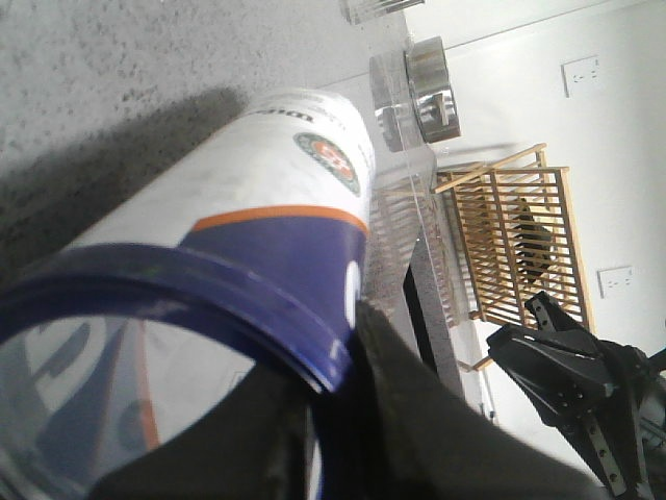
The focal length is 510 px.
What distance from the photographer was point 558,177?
3.462 ft

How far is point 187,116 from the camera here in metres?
0.240

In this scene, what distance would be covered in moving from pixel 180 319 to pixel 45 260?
28 mm

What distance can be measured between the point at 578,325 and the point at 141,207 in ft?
1.211

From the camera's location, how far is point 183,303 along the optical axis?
8.5 cm

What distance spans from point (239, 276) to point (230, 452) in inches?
1.32

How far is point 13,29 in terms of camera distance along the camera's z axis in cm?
15.4

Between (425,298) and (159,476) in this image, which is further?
(425,298)

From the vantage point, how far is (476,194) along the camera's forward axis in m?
1.301

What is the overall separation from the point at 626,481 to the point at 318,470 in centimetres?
30.3

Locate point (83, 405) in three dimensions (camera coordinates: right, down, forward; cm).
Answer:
(-5.6, 4.0, 11.6)

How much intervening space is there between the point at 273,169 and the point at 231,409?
77 mm

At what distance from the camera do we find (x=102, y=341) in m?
0.115

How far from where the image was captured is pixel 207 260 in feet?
0.297

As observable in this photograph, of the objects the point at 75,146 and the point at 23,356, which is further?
the point at 75,146

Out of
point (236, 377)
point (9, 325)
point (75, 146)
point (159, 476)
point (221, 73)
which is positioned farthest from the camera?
point (221, 73)

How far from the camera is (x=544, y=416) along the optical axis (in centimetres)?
34.6

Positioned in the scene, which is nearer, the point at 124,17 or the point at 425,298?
the point at 124,17

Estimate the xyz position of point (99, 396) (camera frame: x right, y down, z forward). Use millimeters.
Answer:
(-53, 38, 117)

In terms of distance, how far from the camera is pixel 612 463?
318 mm

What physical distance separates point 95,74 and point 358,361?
150mm

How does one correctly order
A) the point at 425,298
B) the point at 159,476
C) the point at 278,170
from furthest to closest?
1. the point at 425,298
2. the point at 278,170
3. the point at 159,476

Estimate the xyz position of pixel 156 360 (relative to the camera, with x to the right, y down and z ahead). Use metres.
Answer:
(-0.041, 0.031, 0.119)
